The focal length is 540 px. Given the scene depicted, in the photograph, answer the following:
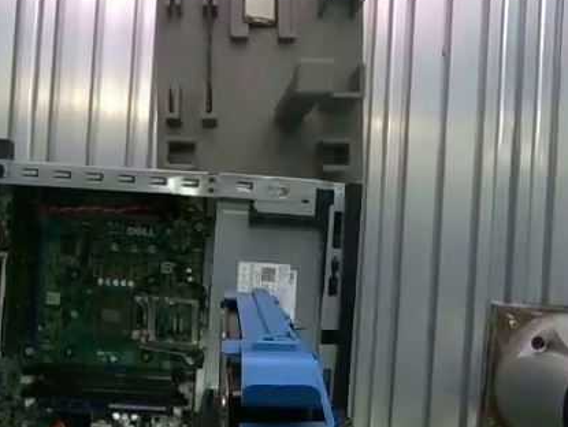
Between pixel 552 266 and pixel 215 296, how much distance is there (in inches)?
15.16

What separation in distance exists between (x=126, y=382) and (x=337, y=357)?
23.3 cm

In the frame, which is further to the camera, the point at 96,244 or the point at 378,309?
the point at 378,309

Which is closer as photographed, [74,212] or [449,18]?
[74,212]

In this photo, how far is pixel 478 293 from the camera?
578 mm

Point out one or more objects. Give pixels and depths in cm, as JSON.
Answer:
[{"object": "motherboard", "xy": [106, 288], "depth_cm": 51.4}]

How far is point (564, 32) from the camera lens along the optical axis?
60.0 centimetres

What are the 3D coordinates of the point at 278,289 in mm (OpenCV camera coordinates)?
(-5, 55, 394)

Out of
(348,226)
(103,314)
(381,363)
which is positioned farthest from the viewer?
(381,363)

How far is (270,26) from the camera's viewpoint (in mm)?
551

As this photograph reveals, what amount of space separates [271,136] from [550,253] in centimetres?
31.7

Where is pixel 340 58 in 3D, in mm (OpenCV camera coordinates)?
(56, -157, 559)

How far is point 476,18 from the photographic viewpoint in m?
0.589

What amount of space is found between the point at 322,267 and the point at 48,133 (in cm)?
31.9

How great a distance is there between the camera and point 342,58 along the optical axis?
56.0cm

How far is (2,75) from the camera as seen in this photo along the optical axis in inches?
20.66

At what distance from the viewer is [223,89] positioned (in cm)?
54.4

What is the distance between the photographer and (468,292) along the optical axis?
1.893ft
